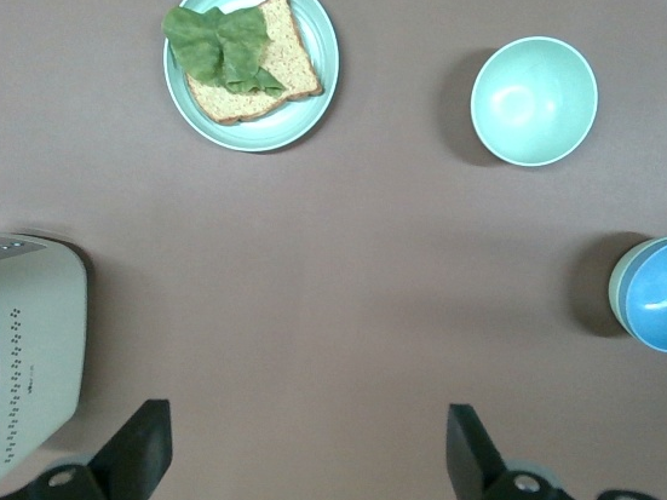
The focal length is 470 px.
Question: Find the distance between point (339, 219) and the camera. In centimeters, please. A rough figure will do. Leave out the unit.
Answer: 57

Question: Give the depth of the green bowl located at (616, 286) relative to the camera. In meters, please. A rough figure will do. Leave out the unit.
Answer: 0.54

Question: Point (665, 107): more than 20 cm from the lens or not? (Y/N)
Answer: Y

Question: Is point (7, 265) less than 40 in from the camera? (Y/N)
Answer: Y

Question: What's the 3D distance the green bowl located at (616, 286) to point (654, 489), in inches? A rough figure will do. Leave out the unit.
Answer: 12

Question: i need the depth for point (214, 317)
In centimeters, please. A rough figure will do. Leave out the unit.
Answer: 60

